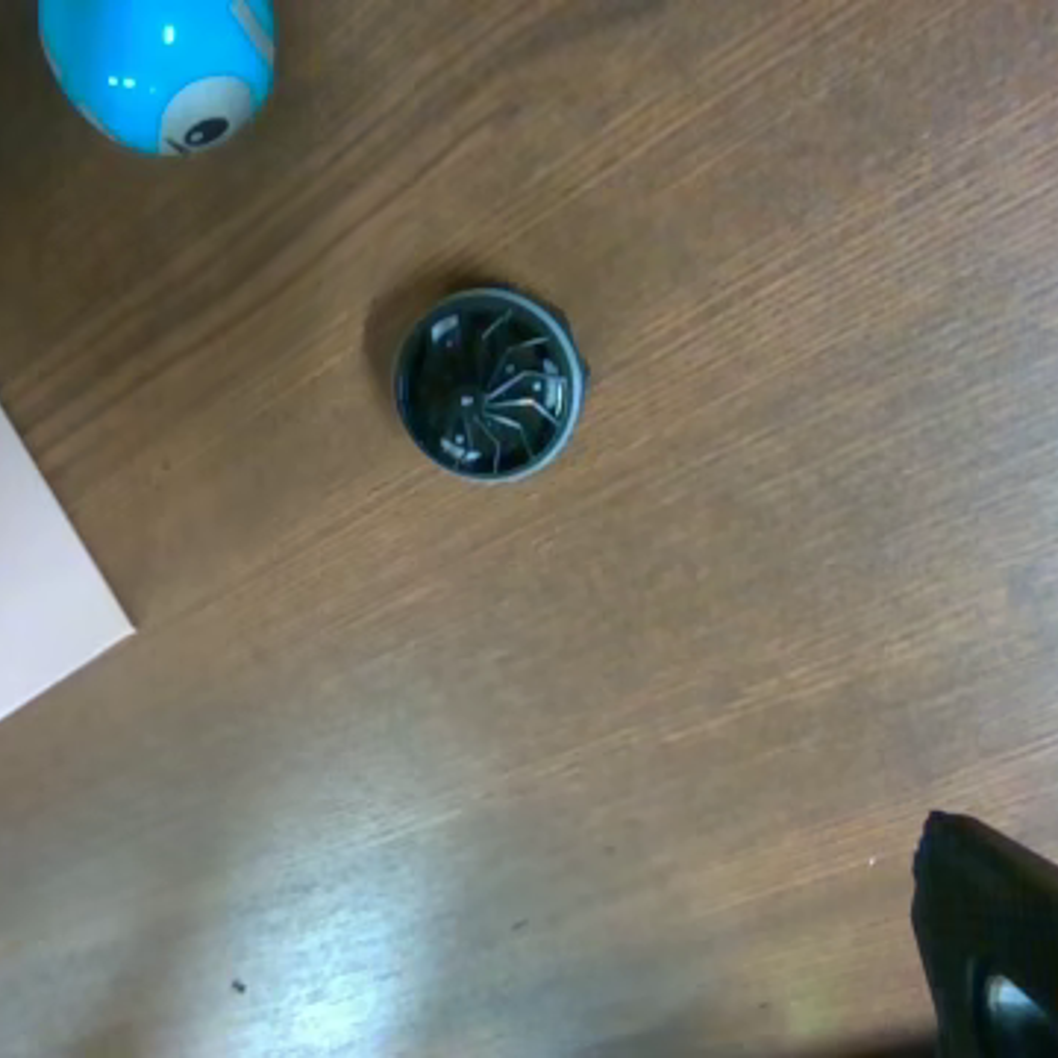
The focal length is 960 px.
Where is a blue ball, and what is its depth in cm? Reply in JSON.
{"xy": [157, 60], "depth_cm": 23.0}
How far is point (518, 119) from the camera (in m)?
0.26
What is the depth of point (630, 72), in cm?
24.3
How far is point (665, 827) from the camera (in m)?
0.30
